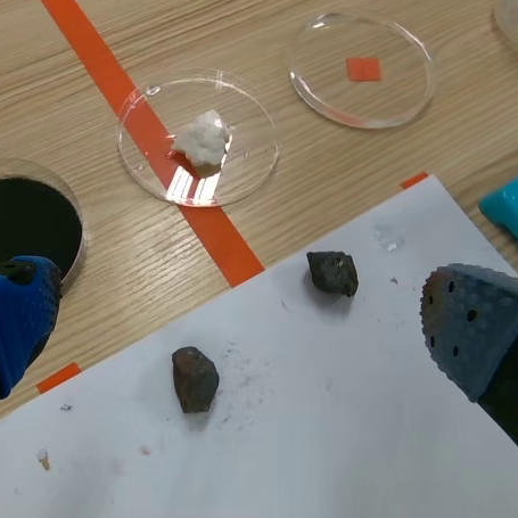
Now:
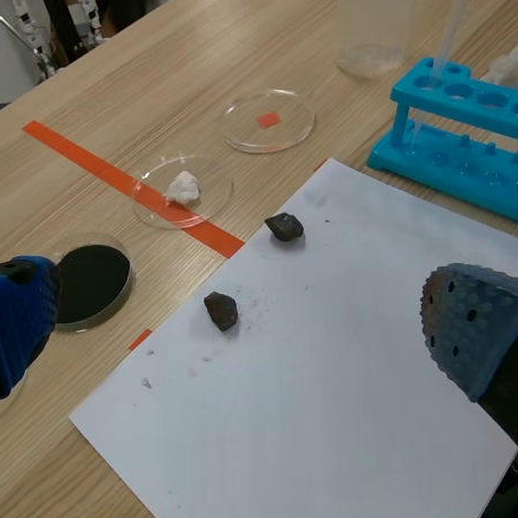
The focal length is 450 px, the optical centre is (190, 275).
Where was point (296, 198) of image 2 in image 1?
[362, 224]
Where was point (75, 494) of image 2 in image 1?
out of view
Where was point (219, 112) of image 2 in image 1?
[298, 22]
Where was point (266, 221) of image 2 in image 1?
[310, 254]
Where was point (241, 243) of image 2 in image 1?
[260, 267]
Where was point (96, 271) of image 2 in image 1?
[27, 231]
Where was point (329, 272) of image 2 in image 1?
[370, 370]
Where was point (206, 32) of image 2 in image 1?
out of view
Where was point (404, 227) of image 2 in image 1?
hidden
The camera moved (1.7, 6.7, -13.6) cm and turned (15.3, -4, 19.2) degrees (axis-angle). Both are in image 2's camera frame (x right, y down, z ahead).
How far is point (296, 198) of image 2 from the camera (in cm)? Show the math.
In image 1: (362, 224)
Lens distortion: small
Corrected for the turn = (362, 224) rotated by (-15.3, 4, -19.2) degrees = (389, 283)
Disparity in x = 389 − 296 = 93 px
Pixels from centre = 389 − 190 = 199 px
Depth = (focal length × move right − pixels from centre × move ahead) ÷ disparity = (450 × 1.7 − 199 × (-13.6)) ÷ 93 = (765 − (-2706.4)) ÷ 93 = 3471.4 ÷ 93 = 37.3 cm
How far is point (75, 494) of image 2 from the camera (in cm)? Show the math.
In image 1: out of view, so can't triangulate
Depth by eye ≈ 26.4 cm
